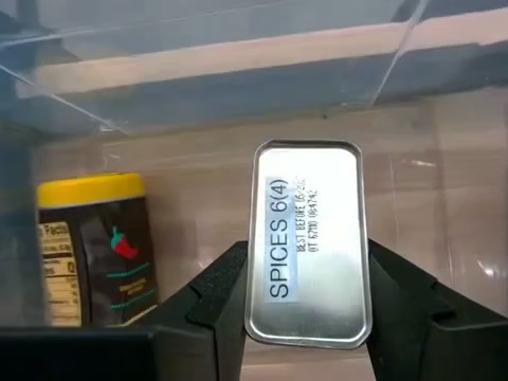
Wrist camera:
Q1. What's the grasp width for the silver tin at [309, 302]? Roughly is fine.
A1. approximately 3 centimeters

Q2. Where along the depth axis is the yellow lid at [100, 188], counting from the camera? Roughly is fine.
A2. approximately 16 centimeters

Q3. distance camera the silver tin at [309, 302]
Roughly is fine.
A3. approximately 9 centimeters

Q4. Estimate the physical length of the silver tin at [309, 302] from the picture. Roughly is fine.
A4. approximately 6 centimeters

